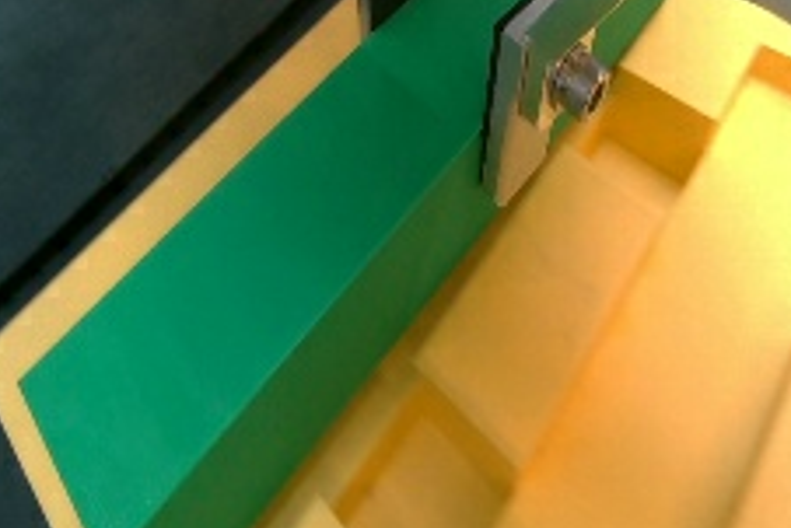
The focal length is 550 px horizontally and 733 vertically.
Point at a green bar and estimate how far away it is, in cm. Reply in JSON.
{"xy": [183, 403], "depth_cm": 10.0}
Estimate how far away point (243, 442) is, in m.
0.105
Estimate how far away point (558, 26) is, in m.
0.105
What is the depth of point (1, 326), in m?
0.227
